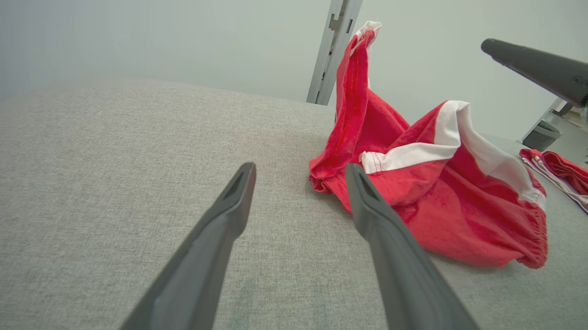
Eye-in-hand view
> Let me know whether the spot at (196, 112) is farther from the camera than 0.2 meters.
yes
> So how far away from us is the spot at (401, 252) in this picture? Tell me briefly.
Roughly 0.064 meters from the viewpoint.
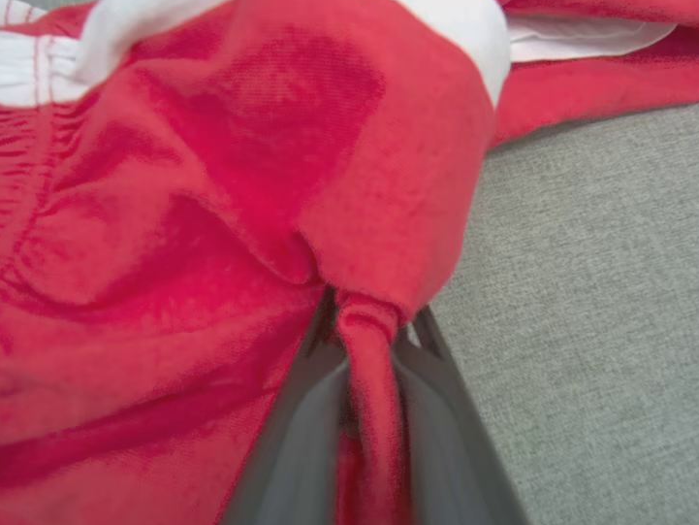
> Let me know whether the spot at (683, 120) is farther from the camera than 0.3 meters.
no
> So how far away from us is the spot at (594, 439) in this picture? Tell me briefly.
Roughly 0.140 meters from the viewpoint.
